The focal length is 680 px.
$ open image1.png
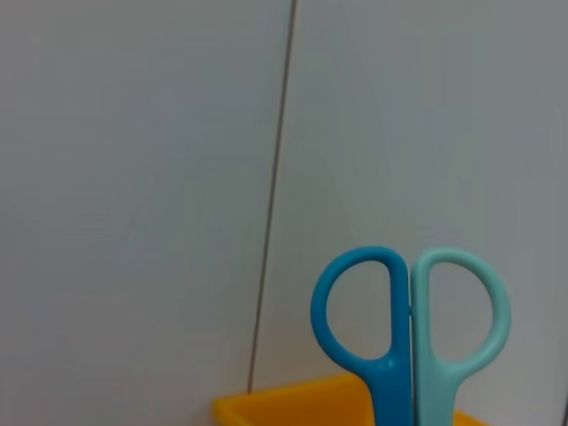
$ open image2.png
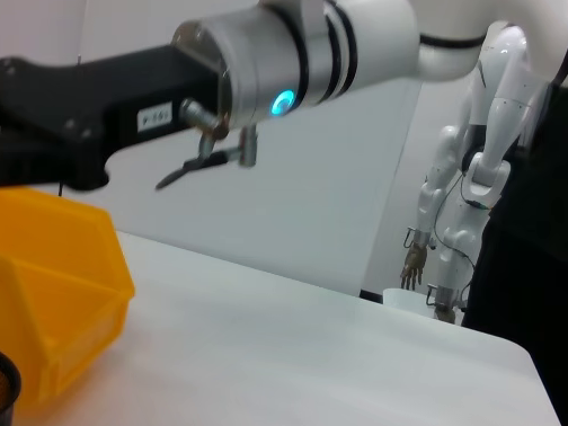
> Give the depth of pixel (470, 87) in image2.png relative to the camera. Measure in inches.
As far as I can tell, pixel (470, 87) in image2.png is 82 inches from the camera.
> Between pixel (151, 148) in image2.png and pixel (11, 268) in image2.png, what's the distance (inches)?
The Euclidean distance from pixel (151, 148) in image2.png to pixel (11, 268) in image2.png measures 18 inches.
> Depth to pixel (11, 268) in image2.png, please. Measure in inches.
From the lens, pixel (11, 268) in image2.png is about 16 inches away.
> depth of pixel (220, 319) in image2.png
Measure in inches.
Measured from the camera, pixel (220, 319) in image2.png is 27 inches away.
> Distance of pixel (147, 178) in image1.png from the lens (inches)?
Looking through the camera, pixel (147, 178) in image1.png is about 14 inches away.
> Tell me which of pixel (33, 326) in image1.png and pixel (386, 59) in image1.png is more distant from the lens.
Of pixel (33, 326) in image1.png and pixel (386, 59) in image1.png, the camera is farther from pixel (386, 59) in image1.png.
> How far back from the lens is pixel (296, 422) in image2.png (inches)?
The distance between the camera and pixel (296, 422) in image2.png comes out to 21 inches.
